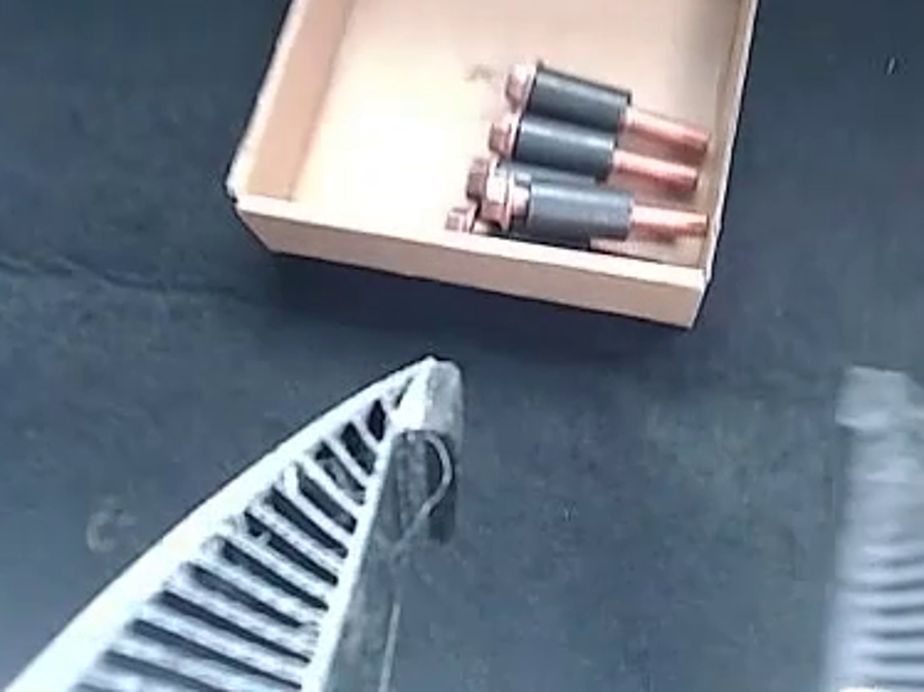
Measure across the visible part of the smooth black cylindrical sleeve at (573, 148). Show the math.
Physical span ≈ 3.3 cm
Endpoints: (515, 136), (611, 157)
Span in the image = √((611 − 515)² + (157 − 136)²) = 98 px
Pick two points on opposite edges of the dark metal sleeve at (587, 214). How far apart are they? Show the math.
Physical span ≈ 3.4 cm
Endpoints: (529, 208), (632, 219)
Span in the image = √((632 − 529)² + (219 − 208)²) = 104 px
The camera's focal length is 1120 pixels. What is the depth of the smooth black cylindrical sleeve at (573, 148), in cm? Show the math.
Depth = focal length × physical span / span in the image = 1120 × 3.3 / 98 = 37.7 cm
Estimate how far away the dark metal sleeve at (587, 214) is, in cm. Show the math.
Depth = focal length × physical span / span in the image = 1120 × 3.4 / 104 = 36.6 cm
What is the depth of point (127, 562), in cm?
34.7
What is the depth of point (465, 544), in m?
0.345
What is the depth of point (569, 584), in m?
0.342
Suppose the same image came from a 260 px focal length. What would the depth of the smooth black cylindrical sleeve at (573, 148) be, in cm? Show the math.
Depth = focal length × physical span / span in the image = 260 × 3.3 / 98 = 8.8 cm
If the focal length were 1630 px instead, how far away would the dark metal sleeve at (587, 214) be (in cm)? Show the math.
Depth = focal length × physical span / span in the image = 1630 × 3.4 / 104 = 53.3 cm
